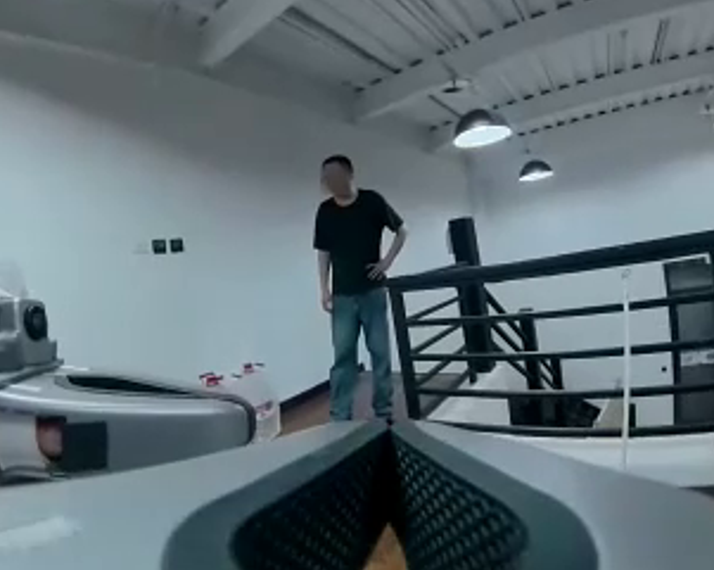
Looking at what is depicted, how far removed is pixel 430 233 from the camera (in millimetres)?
4957

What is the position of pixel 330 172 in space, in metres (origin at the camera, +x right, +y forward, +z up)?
(-0.179, 2.263, 0.731)

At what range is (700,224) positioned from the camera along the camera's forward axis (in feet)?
14.100

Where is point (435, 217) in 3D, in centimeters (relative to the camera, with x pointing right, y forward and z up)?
(114.5, 509.6, 98.9)

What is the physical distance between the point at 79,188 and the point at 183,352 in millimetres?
1198

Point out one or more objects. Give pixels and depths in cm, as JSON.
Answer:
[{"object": "person", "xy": [352, 274], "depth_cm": 236.1}]

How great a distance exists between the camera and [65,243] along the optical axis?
1763mm

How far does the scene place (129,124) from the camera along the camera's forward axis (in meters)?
2.006

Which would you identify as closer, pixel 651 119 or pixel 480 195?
pixel 651 119

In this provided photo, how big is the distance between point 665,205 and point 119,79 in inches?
283.49

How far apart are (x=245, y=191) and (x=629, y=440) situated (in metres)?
2.888

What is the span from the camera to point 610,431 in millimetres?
1279

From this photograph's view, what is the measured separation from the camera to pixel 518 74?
3526 mm

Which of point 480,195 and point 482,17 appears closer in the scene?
point 482,17

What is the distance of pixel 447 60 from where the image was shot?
297.7cm

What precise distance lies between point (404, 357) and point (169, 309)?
1.527 metres

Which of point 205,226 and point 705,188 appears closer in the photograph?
point 205,226

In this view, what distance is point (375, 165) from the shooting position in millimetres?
4004
